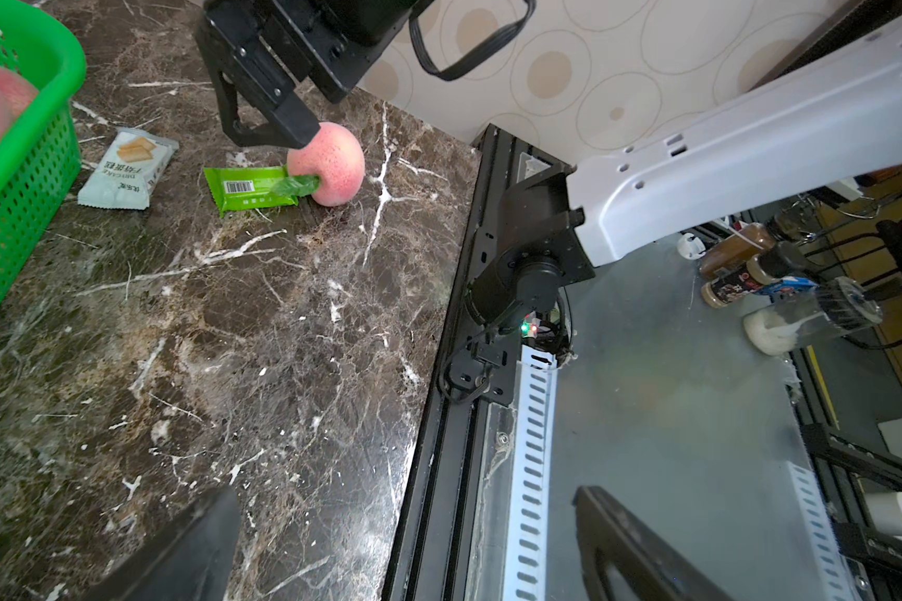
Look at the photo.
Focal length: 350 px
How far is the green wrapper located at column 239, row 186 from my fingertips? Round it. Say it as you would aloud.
thirty-four centimetres
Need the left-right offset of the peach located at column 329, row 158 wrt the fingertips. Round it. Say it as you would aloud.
left seven centimetres
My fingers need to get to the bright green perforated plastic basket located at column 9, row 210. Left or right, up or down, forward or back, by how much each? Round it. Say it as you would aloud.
left twenty-six centimetres, up three centimetres, forward seventeen centimetres
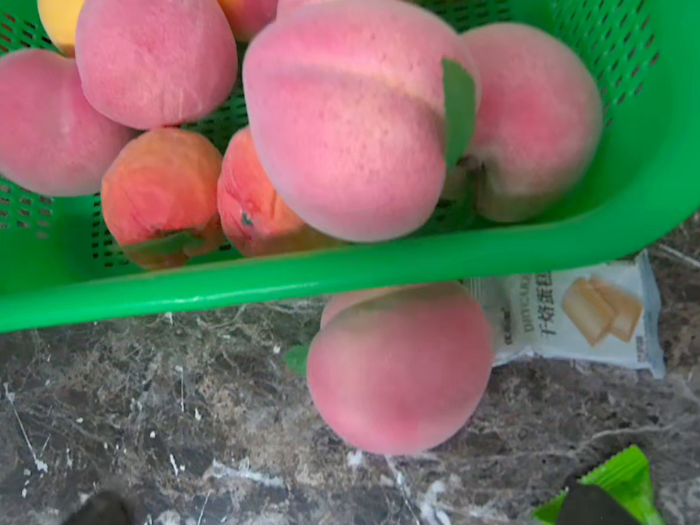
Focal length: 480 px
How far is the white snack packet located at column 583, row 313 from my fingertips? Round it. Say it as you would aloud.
sixteen centimetres
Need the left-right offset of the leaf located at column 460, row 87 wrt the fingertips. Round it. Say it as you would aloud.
right three centimetres
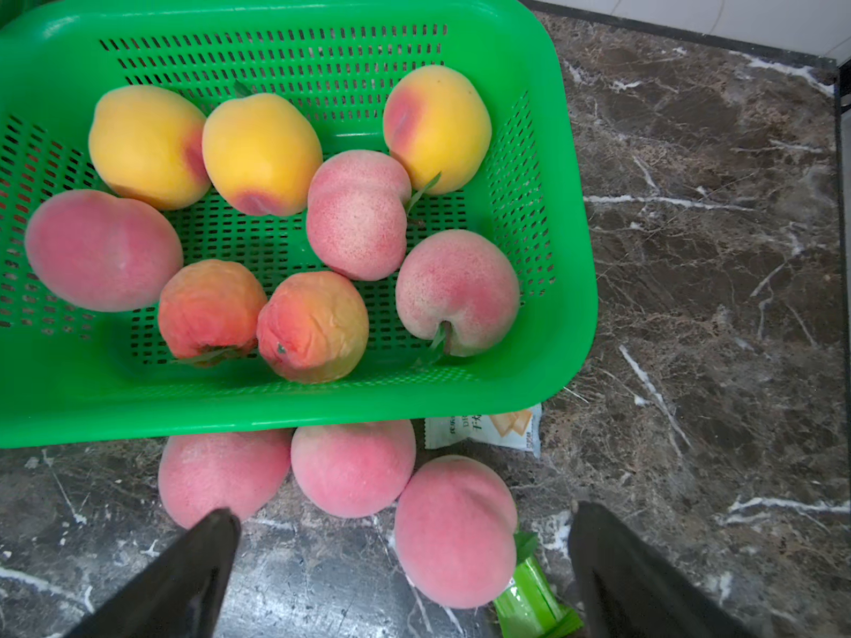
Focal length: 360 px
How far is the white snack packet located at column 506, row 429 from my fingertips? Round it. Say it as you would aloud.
nineteen centimetres
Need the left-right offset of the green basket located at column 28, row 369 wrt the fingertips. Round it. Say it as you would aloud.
left twenty-four centimetres
